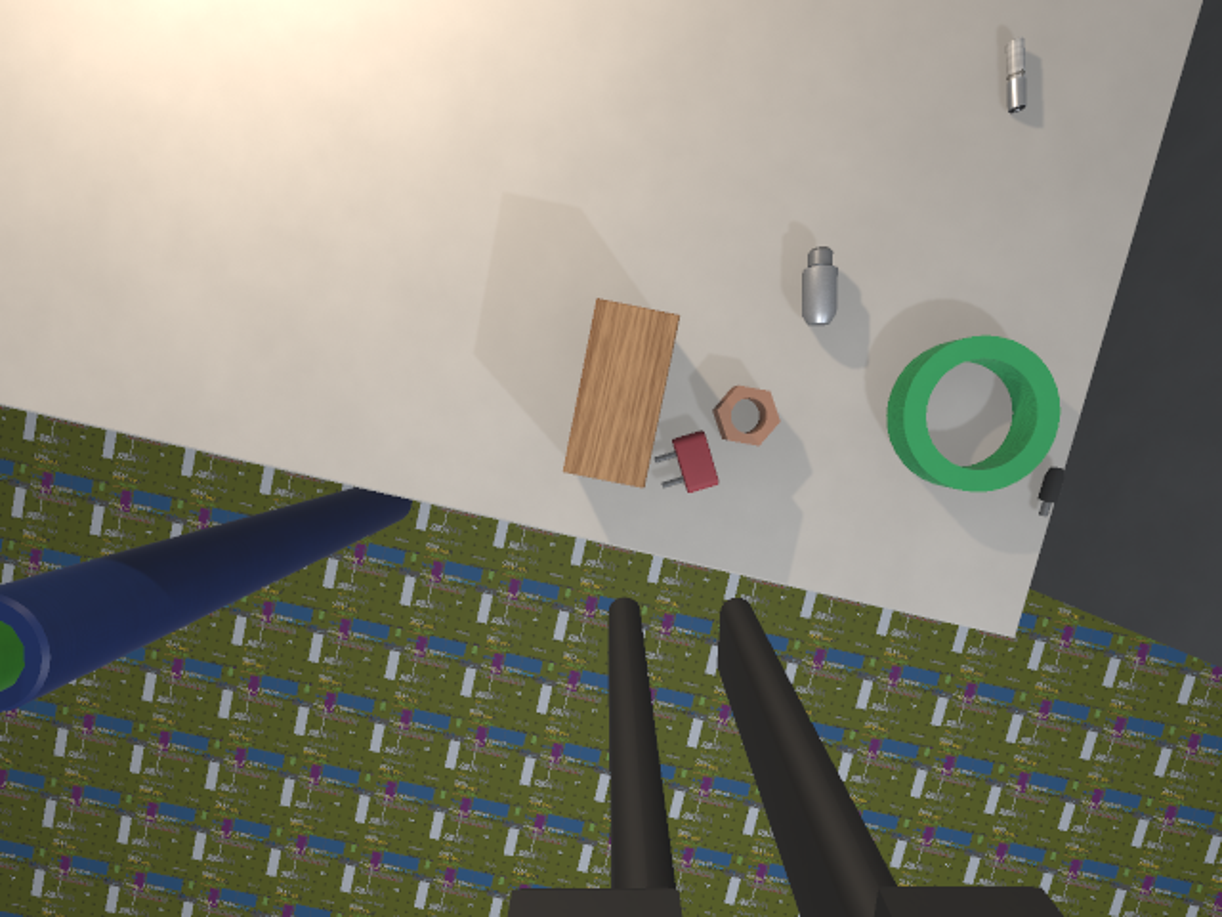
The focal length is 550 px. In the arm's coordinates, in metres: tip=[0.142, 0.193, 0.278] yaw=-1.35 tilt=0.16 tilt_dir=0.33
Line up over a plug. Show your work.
Plug: at (820, 287)
Where the gripper would land: (634, 489)
Error right in the picture ≈ 0.123 m
Error up in the picture ≈ 0.141 m
Picture right, in the arm's axes = (cos(yaw), sin(yaw)) = (cos(-1.35), sin(-1.35)) = (0.219, -0.976)
Picture up, in the arm's axes = (-sin(yaw), cos(yaw)) = (0.976, 0.219)
Move = error right × picture right + error up × picture up = 0.123 × (0.219, -0.976) + 0.141 × (0.976, 0.219) = (0.165, -0.089) m
Target = tip + move = (0.142, 0.193) + (0.165, -0.089) = (0.307, 0.104) m
Distance to move = √(0.165² + (-0.089)²) = 0.187 m
Lined up already (within 0.02 m)? 0.187 ≥ 0.02, so no
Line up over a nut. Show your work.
Nut: at (762, 409)
Where the gripper would land: (634, 489)
Error right in the picture ≈ 0.090 m
Error up in the picture ≈ 0.059 m
Picture right, in the arm's axes = (cos(yaw), sin(yaw)) = (cos(-1.35), sin(-1.35)) = (0.219, -0.976)
Picture up, in the arm's axes = (-sin(yaw), cos(yaw)) = (0.976, 0.219)
Move = error right × picture right + error up × picture up = 0.090 × (0.219, -0.976) + 0.059 × (0.976, 0.219) = (0.077, -0.075) m
Target = tip + move = (0.142, 0.193) + (0.077, -0.075) = (0.219, 0.118) m
Distance to move = √(0.077² + (-0.075)²) = 0.107 m
Lined up already (within 0.02 m)? 0.107 ≥ 0.02, so no
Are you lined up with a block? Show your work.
Block: at (621, 392)
Where the gripper would land: (634, 489)
Error right in the picture ≈ -0.010 m
Error up in the picture ≈ 0.068 m
Picture right, in the arm's axes = (cos(yaw), sin(yaw)) = (cos(-1.35), sin(-1.35)) = (0.219, -0.976)
Picture up, in the arm's axes = (-sin(yaw), cos(yaw)) = (0.976, 0.219)
Move = error right × picture right + error up × picture up = -0.010 × (0.219, -0.976) + 0.068 × (0.976, 0.219) = (0.064, 0.025) m
Target = tip + move = (0.142, 0.193) + (0.064, 0.025) = (0.206, 0.218) m
Distance to move = √(0.064² + 0.025²) = 0.069 m
Lined up (within 0.02 m)? 0.069 ≥ 0.02, so no
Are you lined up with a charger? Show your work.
Charger: at (692, 463)
Where the gripper would land: (634, 489)
Error right in the picture ≈ 0.041 m
Error up in the picture ≈ 0.021 m
Picture right, in the arm's axes = (cos(yaw), sin(yaw)) = (cos(-1.35), sin(-1.35)) = (0.219, -0.976)
Picture up, in the arm's axes = (-sin(yaw), cos(yaw)) = (0.976, 0.219)
Move = error right × picture right + error up × picture up = 0.041 × (0.219, -0.976) + 0.021 × (0.976, 0.219) = (0.029, -0.035) m
Target = tip + move = (0.142, 0.193) + (0.029, -0.035) = (0.171, 0.158) m
Distance to move = √(0.029² + (-0.035)²) = 0.045 m
Lined up (within 0.02 m)? 0.045 ≥ 0.02, so no
